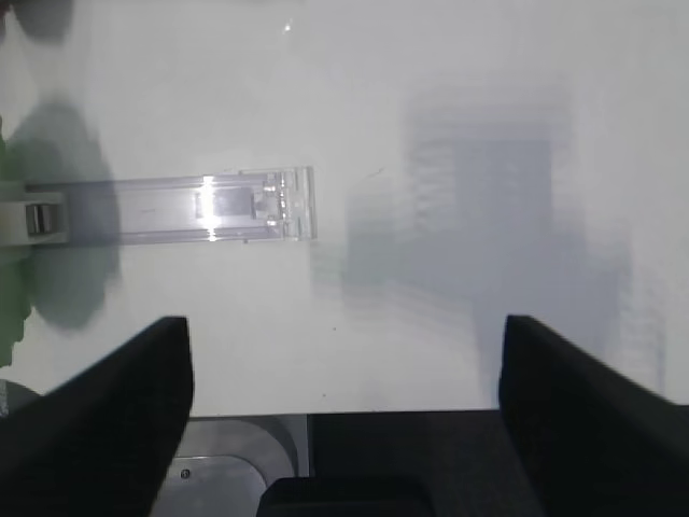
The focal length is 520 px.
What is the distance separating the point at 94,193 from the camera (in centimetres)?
27.8

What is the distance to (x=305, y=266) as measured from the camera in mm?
284

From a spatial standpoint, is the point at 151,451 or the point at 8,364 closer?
the point at 151,451

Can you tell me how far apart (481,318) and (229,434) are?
0.36m

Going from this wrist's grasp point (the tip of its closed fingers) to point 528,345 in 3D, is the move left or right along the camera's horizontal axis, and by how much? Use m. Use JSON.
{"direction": "right", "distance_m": 0.036}

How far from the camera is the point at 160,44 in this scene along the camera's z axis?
0.27 m

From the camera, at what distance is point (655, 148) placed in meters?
0.28

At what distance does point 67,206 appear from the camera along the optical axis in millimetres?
277

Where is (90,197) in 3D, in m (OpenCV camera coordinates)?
(-0.135, -0.023, 0.278)

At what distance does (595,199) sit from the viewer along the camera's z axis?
0.917 ft

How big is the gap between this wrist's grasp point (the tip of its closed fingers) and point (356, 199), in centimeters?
16.4

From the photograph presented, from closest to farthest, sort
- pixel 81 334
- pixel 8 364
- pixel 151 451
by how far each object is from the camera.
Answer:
pixel 151 451, pixel 8 364, pixel 81 334

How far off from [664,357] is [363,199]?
0.19 m

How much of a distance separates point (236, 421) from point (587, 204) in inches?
16.72

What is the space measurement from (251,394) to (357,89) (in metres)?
0.17

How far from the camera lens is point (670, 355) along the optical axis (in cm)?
29.0

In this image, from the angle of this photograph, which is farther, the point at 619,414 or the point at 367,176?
the point at 367,176

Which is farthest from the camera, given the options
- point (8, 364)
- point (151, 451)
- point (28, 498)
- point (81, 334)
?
point (81, 334)

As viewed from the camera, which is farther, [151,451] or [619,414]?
[151,451]

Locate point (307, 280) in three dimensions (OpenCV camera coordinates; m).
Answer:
(-0.022, 0.021, 0.285)

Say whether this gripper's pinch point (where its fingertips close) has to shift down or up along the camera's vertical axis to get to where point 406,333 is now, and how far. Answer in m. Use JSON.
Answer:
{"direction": "down", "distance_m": 0.025}

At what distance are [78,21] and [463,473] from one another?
0.67 m

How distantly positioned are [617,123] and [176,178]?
232 mm

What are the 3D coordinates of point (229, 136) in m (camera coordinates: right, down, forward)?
(-0.062, -0.055, 0.275)

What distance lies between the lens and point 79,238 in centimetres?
28.0

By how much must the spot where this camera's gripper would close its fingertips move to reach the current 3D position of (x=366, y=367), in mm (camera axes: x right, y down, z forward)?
(11, 44, 168)

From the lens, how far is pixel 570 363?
94 millimetres
